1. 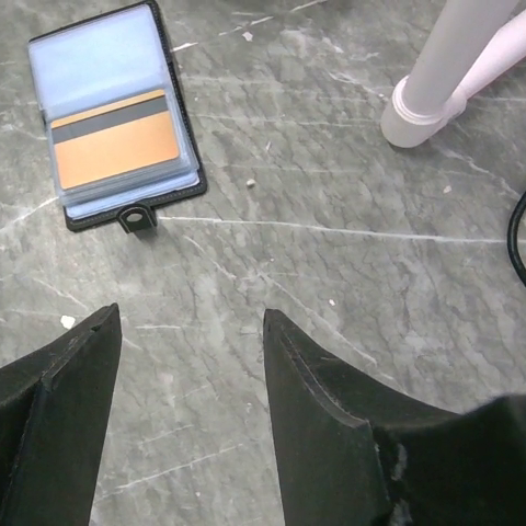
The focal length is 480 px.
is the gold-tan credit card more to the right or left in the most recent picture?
Left.
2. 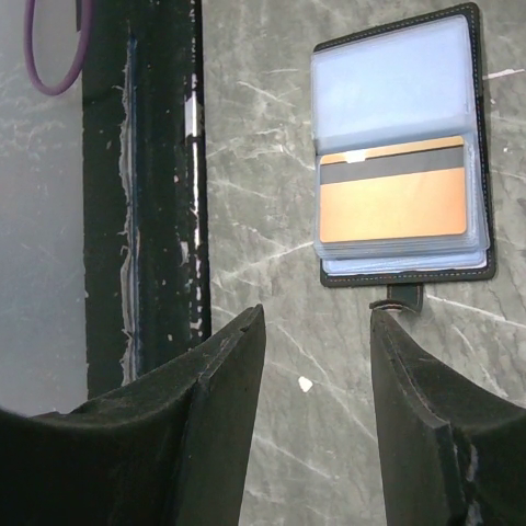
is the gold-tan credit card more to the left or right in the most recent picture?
Right.
